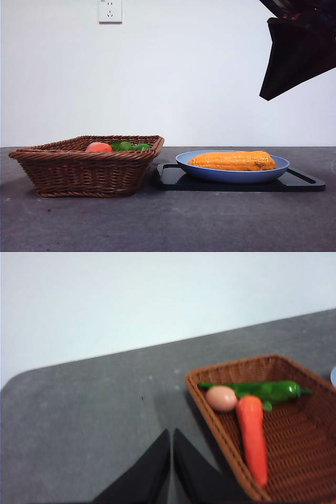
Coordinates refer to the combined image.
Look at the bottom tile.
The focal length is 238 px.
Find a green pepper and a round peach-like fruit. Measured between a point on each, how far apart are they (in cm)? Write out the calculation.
Green pepper: at (268, 391), depth ≈ 40.0 cm
Round peach-like fruit: at (221, 398), depth ≈ 40.0 cm
Offset in the image plane ≈ 7.8 cm
Depth offset = 40.0 - 40.0 = 0.0 cm
Distance = sqrt(offset in the image plane^2 + depth offset^2) = sqrt(7.8^2 + 0.0^2) = 7.8 cm
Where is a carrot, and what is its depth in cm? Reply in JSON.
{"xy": [252, 435], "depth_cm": 32.1}
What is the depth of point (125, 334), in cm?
75.0
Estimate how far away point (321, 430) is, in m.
0.353
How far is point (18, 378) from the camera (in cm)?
70.3
